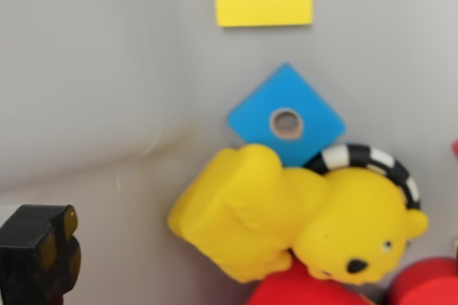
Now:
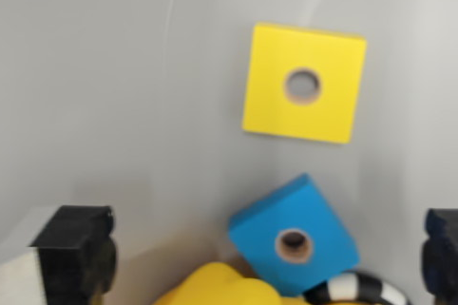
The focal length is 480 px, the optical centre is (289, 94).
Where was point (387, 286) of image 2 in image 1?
[375, 150]
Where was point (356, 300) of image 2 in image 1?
[350, 166]
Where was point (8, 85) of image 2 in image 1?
[23, 24]
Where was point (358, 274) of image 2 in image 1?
[348, 144]
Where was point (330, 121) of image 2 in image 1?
[293, 4]
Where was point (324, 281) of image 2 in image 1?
[319, 152]
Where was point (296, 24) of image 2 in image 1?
out of view
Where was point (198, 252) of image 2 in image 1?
[208, 146]
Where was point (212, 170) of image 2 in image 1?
[205, 71]
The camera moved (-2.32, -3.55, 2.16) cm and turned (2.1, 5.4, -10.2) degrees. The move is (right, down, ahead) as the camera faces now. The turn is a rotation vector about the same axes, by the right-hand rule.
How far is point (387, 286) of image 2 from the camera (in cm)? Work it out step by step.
Match in image 1: (375, 150)
Lens distortion: small
Corrected for the turn = (375, 150) rotated by (-2.1, -5.4, 10.2) degrees = (317, 177)
Parallax in y = 177 − 286 = -109 px
Pixels from centre = 177 − 94 = 83 px
Depth = (focal length × move down − pixels from centre × move ahead) / parallax = (480 × (-3.55) − 83 × 2.16) / (-109) = (-1704 − 179.28) / (-109) = -1883.28 / (-109) = 17.3 cm
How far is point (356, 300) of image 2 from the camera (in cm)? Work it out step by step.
Match in image 1: (350, 166)
Lens distortion: small
Corrected for the turn = (350, 166) rotated by (-2.1, -5.4, 10.2) degrees = (290, 189)
Parallax in y = 189 − 300 = -111 px
Pixels from centre = 189 − 94 = 95 px
Depth = (focal length × move down − pixels from centre × move ahead) / parallax = (480 × (-3.55) − 95 × 2.16) / (-111) = (-1704 − 205.2) / (-111) = -1909.2 / (-111) = 17.2 cm
